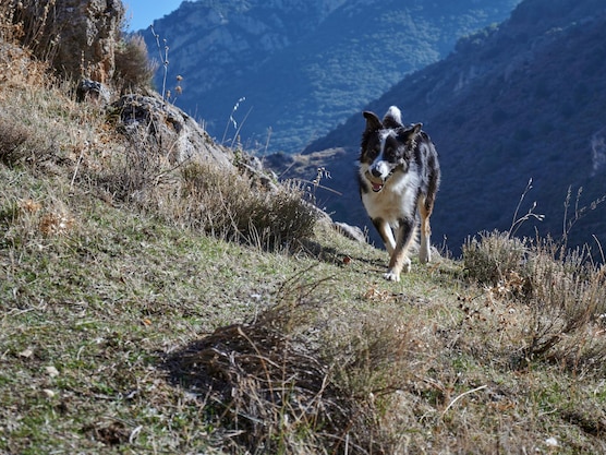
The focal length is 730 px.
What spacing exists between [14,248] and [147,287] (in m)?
0.86

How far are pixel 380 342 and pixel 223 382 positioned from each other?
83 cm

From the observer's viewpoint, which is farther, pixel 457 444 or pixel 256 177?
pixel 256 177

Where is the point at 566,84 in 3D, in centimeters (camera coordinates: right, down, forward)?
(2565, -1391, 7073)

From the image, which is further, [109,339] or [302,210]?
[302,210]

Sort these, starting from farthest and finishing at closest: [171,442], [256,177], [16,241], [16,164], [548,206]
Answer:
1. [548,206]
2. [256,177]
3. [16,164]
4. [16,241]
5. [171,442]

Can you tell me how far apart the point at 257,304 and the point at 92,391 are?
137 cm

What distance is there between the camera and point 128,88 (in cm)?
1190

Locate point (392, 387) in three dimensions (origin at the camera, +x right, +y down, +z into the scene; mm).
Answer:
(427, 761, 3459)

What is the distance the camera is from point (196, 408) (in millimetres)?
3245

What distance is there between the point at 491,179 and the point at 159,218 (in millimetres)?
57003

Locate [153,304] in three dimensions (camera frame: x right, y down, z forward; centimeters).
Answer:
(-86, 45, 421)

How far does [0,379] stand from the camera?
309 centimetres

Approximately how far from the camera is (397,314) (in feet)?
14.4

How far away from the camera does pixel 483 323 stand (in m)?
5.20

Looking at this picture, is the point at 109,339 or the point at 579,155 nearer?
the point at 109,339

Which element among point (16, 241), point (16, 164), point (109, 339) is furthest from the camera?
point (16, 164)

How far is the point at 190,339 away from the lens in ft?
12.5

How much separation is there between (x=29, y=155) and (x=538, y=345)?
4.33m

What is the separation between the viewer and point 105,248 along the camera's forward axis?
4.86 meters

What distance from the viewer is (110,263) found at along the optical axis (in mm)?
4642

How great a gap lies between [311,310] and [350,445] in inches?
35.4

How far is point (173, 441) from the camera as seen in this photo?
9.91 ft
